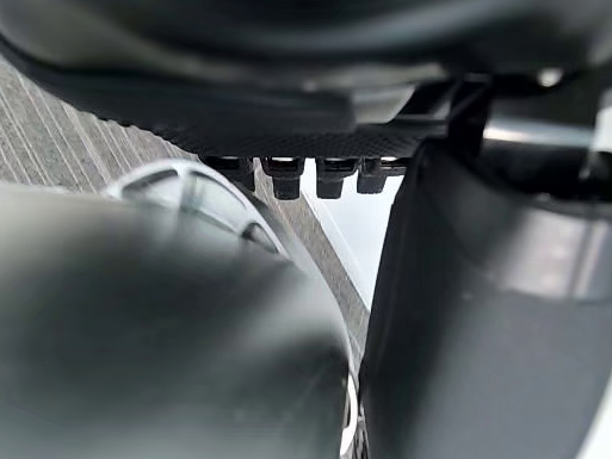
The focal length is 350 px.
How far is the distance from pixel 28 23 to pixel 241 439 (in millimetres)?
68

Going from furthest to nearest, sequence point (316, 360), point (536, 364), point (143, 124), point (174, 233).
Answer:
point (174, 233), point (316, 360), point (143, 124), point (536, 364)

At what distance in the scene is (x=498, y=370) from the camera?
0.148 ft

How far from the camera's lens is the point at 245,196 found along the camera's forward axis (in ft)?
0.514

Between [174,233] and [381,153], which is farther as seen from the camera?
[174,233]

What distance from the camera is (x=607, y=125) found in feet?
0.509

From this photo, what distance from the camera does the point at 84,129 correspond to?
1.868 ft

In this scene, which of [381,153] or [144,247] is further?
[144,247]

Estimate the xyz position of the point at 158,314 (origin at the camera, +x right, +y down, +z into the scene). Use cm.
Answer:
(-3.4, 2.0, 8.1)

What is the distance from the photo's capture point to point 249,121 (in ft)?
0.195

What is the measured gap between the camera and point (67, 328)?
0.236 ft

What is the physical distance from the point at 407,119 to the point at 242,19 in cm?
3.2

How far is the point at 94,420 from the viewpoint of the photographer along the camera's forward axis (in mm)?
55

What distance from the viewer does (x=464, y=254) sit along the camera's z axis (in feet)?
0.147

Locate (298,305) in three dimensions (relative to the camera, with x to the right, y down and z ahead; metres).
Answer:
(-0.002, 0.023, 0.105)

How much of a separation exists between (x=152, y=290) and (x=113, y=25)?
0.060 metres

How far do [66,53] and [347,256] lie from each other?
23.48 inches

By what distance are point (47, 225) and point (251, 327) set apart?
0.068 metres

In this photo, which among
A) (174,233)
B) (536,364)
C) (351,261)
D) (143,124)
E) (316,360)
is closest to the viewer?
(536,364)

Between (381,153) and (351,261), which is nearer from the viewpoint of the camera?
(381,153)

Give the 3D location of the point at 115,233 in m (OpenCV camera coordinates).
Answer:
(-0.055, 0.001, 0.104)

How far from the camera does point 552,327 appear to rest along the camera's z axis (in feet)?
0.137

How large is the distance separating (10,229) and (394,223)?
108 millimetres
